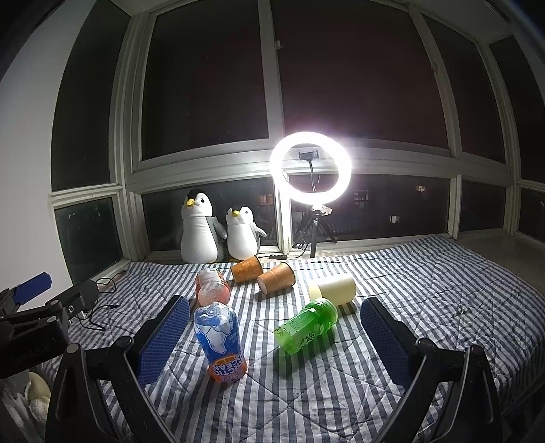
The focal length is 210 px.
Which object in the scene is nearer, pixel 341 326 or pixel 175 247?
pixel 341 326

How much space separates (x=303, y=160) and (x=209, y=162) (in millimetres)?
365

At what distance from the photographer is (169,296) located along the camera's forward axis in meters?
0.542

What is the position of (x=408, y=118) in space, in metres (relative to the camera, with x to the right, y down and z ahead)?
(0.628, -0.495, 0.750)

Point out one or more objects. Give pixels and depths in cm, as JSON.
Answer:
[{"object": "green cup", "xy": [305, 325], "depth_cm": 33.2}, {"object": "blue-and-orange printed cup", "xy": [220, 342], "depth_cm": 24.9}, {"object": "pink-orange cup", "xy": [211, 287], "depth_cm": 46.6}, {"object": "cream cup", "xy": [332, 291], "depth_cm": 43.4}]

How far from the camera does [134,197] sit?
0.855m

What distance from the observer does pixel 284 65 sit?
2.399ft

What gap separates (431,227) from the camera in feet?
2.847

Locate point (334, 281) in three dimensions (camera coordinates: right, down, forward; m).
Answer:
(0.141, 0.135, 0.451)

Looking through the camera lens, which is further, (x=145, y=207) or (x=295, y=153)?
(x=145, y=207)

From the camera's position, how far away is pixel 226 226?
2.699 feet

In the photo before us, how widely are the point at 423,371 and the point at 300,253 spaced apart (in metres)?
0.811

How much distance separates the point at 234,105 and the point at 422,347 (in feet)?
2.992

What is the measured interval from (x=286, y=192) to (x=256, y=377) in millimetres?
595

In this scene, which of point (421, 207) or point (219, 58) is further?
point (421, 207)

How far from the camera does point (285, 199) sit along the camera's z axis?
0.824 meters

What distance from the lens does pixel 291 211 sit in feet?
2.797

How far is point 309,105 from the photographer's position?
769mm
